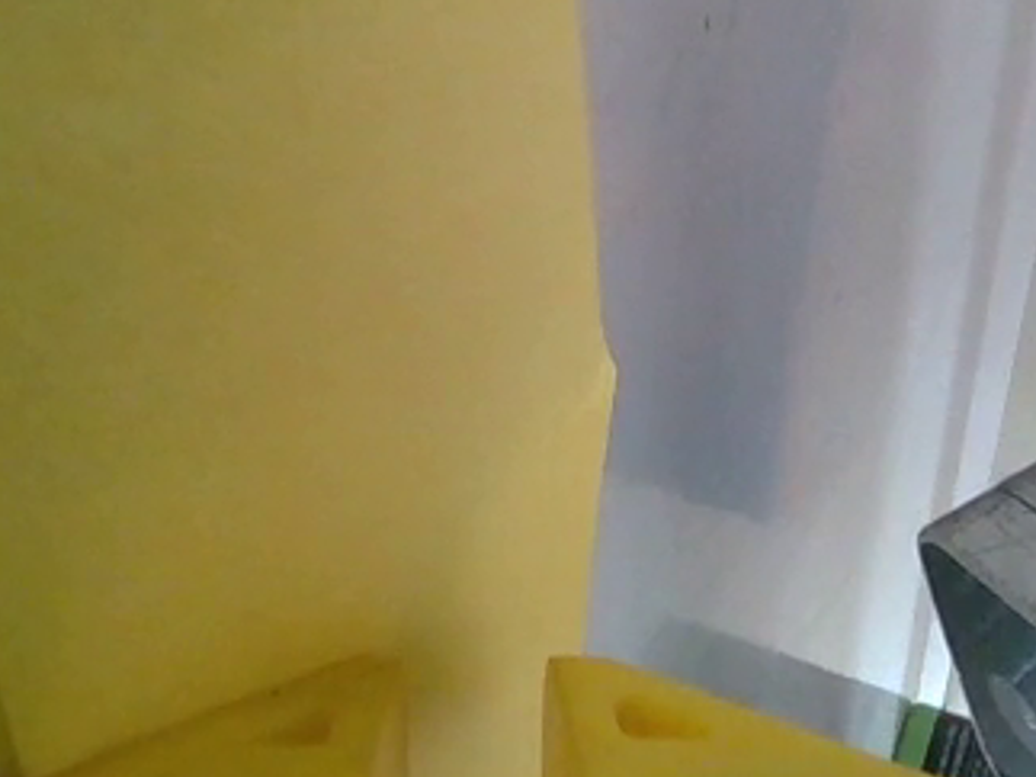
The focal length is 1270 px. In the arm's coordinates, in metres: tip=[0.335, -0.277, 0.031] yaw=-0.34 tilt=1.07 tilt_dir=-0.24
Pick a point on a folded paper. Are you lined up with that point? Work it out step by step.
Folded paper: pixel (158, 126)
Spot straight below the gripper: (402, 697)
Gap right in the picture ≈ -0.016 m
Gap up in the picture ≈ 0.048 m
Picture right, in the arm's axes = (cos(yaw), sin(yaw)) = (cos(-0.34), sin(-0.34)) = (0.943, -0.333)
Picture up, in the arm's axes = (-sin(yaw), cos(yaw)) = (0.333, 0.943)
Move = gap right × picture right + gap up × picture up = -0.016 × (0.943, -0.333) + 0.048 × (0.333, 0.943) = (0.001, 0.051) m
New position = tip + move = (0.335, -0.277) + (0.001, 0.051) = (0.336, -0.226) m
Distance to move = √(0.001² + 0.051²) = 0.051 m
Lined up (within 0.02 m)? 0.051 ≥ 0.02, so no
